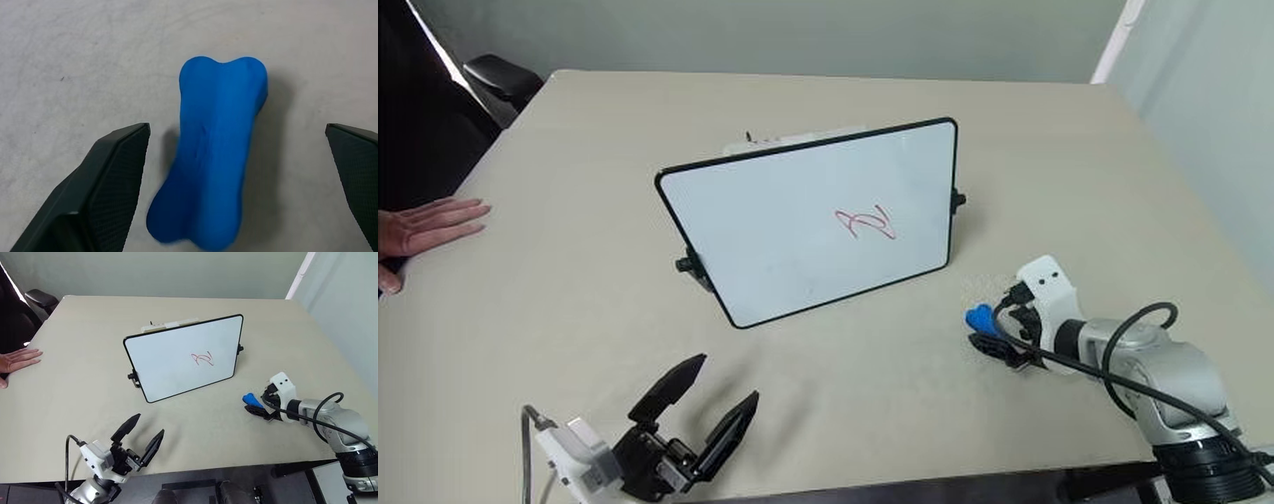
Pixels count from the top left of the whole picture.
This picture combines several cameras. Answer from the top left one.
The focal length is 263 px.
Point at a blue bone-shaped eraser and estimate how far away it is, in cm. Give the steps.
Location: (215, 152)
Opposite edges: (189, 239), (226, 62)
Span in pixels = √((226 − 189)² + (239 − 62)²) = 181 px
Physical span ≈ 6.8 cm
Distance from the camera = focal length × physical span / span in pixels = 263 × 6.8 / 181 = 9.9 cm
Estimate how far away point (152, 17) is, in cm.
14.9
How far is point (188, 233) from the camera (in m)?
0.085
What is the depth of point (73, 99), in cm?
13.3
